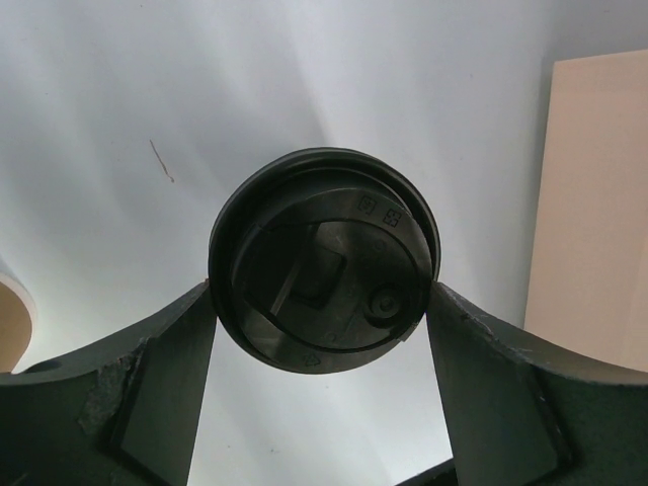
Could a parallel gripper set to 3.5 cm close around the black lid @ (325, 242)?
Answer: no
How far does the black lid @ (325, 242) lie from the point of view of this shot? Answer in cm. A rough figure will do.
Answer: 13
